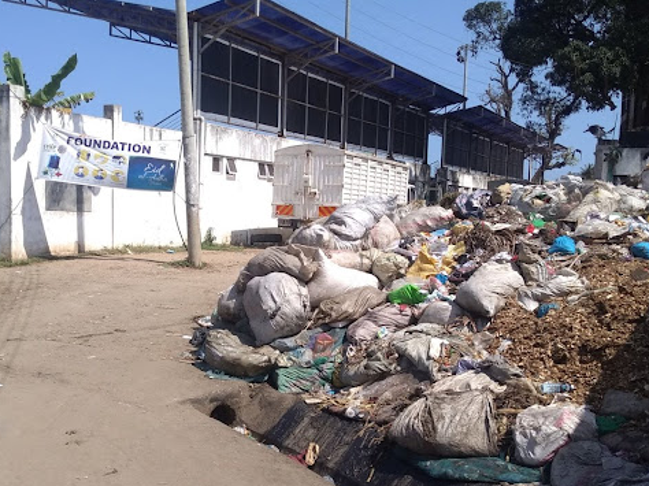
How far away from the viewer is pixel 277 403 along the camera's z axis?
18.3 ft

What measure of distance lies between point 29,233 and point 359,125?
1734cm

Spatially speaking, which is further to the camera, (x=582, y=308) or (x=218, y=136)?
(x=218, y=136)

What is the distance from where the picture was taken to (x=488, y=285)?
597 centimetres

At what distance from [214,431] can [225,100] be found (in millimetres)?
16893

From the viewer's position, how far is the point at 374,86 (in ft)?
94.3

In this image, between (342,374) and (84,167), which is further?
(84,167)

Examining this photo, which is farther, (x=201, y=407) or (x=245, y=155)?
(x=245, y=155)

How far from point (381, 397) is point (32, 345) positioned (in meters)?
3.87

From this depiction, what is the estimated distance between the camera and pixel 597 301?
5581mm

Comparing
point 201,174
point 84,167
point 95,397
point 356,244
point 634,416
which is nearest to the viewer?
point 634,416

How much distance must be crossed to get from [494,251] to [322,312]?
1887 millimetres

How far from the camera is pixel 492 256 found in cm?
712

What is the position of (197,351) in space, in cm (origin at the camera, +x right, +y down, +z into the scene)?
(-125, 107, 716)

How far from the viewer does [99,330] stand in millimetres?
7937

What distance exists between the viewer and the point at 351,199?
17.5 metres

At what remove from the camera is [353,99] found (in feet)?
92.7

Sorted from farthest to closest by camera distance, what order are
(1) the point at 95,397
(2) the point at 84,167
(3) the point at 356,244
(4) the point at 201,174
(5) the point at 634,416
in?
(4) the point at 201,174, (2) the point at 84,167, (3) the point at 356,244, (1) the point at 95,397, (5) the point at 634,416

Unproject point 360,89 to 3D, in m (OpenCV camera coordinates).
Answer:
(1.34, -5.76, 28.13)

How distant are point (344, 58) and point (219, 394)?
19732mm

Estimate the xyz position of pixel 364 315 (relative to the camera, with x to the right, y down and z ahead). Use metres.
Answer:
(0.35, 0.64, 6.46)

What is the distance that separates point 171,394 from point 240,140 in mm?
14301

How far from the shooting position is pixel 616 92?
26.8m
